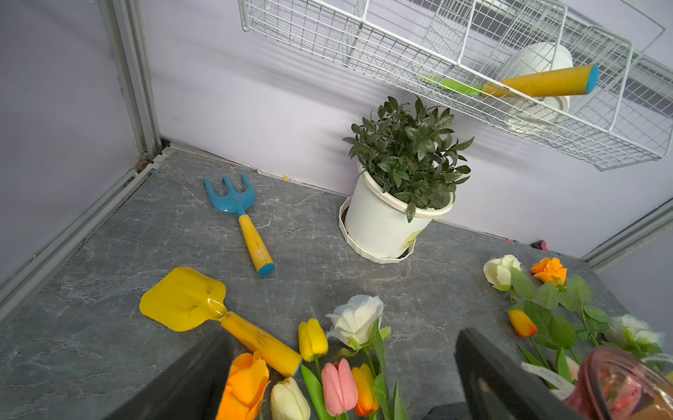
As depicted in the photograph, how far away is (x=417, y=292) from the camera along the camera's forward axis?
42.0 cm

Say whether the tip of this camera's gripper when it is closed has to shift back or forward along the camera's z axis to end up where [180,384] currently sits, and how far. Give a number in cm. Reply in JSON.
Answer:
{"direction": "back", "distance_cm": 2.8}

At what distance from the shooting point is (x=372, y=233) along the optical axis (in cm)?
39.6

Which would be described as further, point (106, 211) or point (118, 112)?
point (118, 112)

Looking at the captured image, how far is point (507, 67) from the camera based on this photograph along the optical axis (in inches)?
13.38

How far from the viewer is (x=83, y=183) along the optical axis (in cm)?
35.4

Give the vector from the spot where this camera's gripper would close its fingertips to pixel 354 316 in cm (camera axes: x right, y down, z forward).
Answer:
(1.8, 7.5, 19.1)

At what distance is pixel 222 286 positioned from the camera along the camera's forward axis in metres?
0.30

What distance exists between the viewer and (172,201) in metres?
0.39

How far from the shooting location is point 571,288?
0.50m

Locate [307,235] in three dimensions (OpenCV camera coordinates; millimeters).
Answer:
(-57, 49, 429)

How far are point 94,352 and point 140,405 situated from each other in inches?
11.16

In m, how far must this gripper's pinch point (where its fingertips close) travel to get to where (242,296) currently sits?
0.27

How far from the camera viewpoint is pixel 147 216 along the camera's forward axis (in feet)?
1.17

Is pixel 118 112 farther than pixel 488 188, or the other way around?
pixel 488 188

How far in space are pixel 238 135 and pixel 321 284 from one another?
33.3cm

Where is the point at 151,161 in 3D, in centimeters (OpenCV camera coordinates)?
(-37.3, -8.5, 46.8)

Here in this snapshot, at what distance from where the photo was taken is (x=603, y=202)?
59.7 centimetres

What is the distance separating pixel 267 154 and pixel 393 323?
1.285ft

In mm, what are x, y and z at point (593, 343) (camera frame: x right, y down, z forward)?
(467, 235, 432)

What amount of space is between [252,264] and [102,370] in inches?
6.92

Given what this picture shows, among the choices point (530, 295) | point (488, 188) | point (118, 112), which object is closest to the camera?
point (118, 112)

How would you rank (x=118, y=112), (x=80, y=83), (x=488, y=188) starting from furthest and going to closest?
(x=488, y=188)
(x=118, y=112)
(x=80, y=83)

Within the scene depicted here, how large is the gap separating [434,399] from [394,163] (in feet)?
0.98

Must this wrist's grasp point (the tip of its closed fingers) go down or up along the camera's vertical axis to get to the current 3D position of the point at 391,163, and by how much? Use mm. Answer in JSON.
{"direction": "up", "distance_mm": 109}

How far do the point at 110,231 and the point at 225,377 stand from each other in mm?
358
